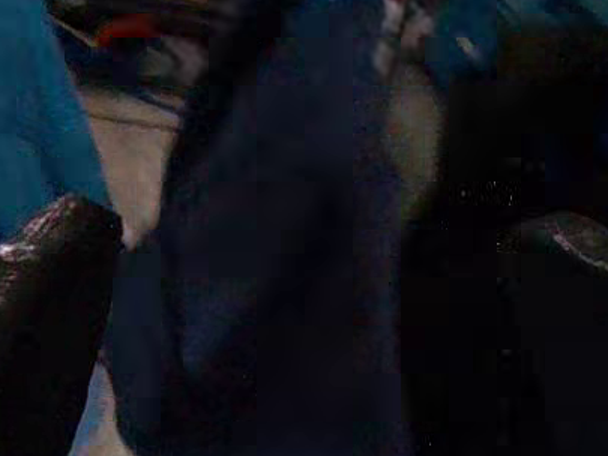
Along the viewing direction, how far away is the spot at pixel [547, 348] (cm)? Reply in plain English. The distance from the camera to the spot at pixel [547, 348] is 9.2cm.
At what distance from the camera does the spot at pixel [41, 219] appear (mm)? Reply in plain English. Along the camera's viewing axis, the spot at pixel [41, 219] is 83mm out.
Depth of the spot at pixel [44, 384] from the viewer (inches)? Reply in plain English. In this image, the depth of the spot at pixel [44, 384] is roughly 2.7in.
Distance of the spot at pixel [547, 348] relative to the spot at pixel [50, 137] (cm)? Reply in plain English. The actual distance between the spot at pixel [50, 137] and the spot at pixel [547, 348] is close to 28.6cm.
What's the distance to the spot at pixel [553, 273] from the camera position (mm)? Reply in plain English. Along the camera's viewing axis, the spot at pixel [553, 273] is 92mm out.
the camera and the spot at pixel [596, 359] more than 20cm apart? no
